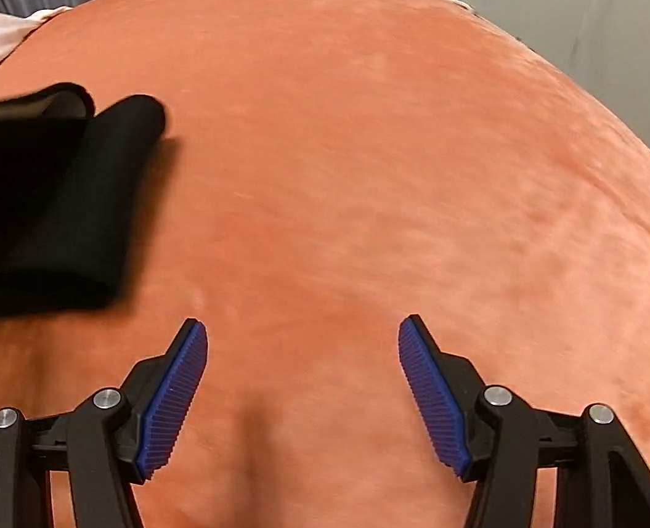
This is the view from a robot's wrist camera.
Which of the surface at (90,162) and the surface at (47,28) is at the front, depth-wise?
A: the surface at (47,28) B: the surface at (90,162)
B

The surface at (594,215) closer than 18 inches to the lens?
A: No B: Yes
B

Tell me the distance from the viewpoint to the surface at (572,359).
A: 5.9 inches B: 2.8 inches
A

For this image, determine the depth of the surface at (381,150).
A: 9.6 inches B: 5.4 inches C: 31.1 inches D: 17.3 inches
A

